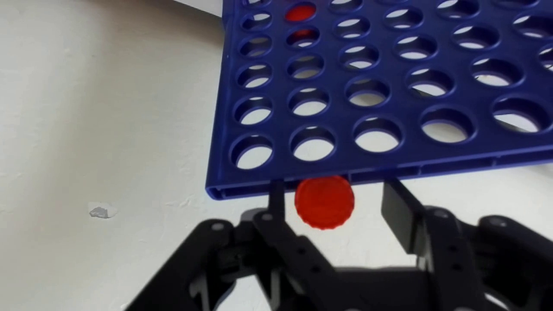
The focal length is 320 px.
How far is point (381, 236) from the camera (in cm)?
37.1
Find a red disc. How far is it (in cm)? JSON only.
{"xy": [325, 200], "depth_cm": 16.3}
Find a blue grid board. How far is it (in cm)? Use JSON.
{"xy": [430, 42], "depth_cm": 19.9}
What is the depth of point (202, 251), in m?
0.101
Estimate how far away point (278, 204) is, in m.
0.135
